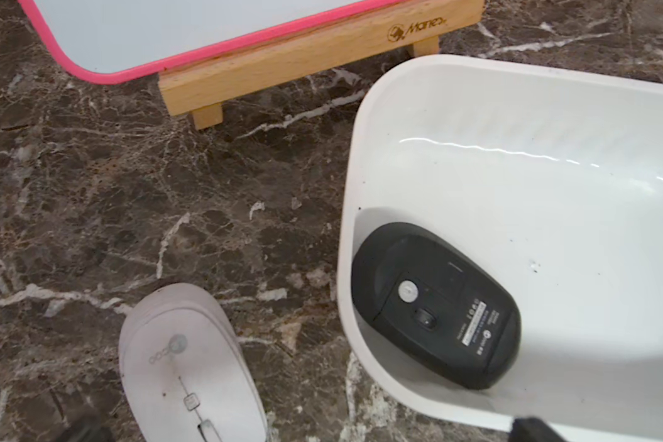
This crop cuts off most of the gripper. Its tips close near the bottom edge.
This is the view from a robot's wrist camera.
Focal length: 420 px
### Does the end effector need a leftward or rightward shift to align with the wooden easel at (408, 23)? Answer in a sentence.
Compared with the jaws, the wooden easel is off to the right.

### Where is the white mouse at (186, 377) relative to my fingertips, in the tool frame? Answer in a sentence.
In the gripper frame, the offset from the fingertips to the white mouse at (186, 377) is 6.0 centimeters left, 7.8 centimeters down and 8.5 centimeters forward.

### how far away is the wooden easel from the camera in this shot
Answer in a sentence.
The distance from the camera to the wooden easel is 23.7 centimeters.

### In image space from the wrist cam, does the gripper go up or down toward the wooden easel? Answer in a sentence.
To be aimed dead at the wooden easel, I should move in my camera view up.

